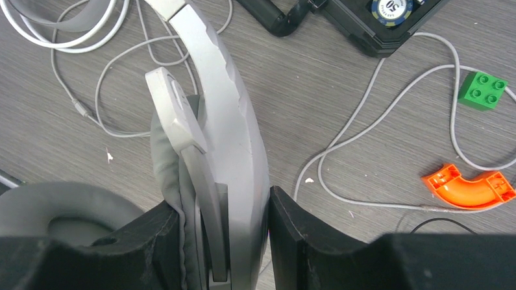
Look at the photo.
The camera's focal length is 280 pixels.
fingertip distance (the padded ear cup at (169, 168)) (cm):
4.8
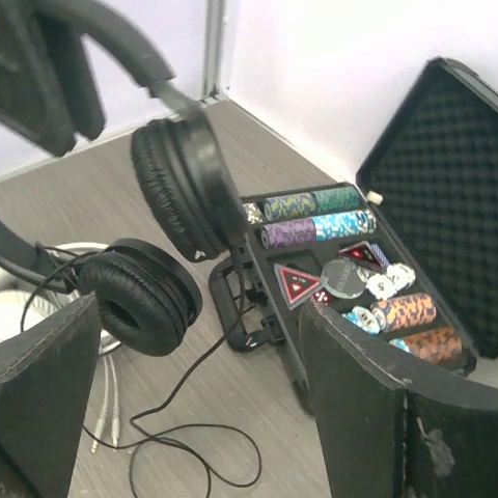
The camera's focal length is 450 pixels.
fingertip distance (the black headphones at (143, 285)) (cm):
7.6
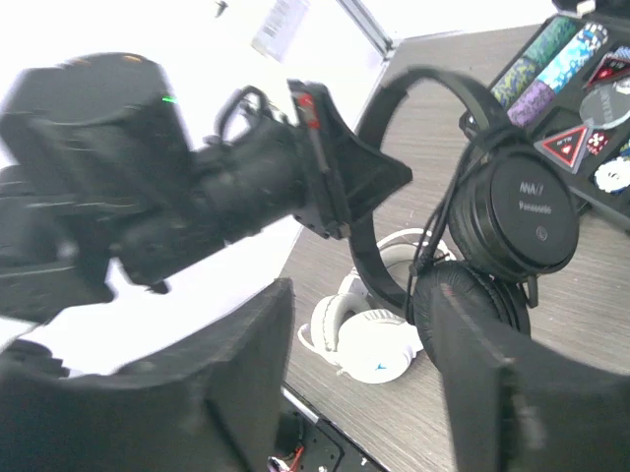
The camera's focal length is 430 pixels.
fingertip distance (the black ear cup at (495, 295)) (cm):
9.3
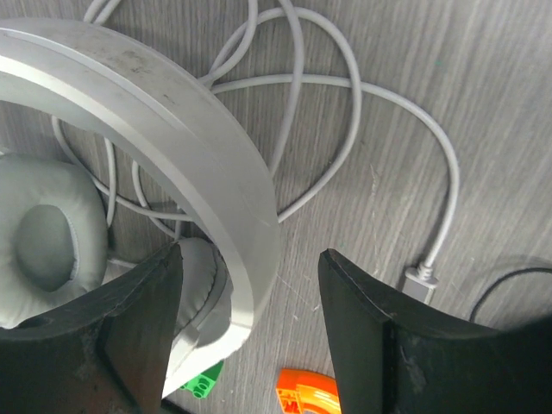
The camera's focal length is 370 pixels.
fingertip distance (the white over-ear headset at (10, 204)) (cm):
13.0
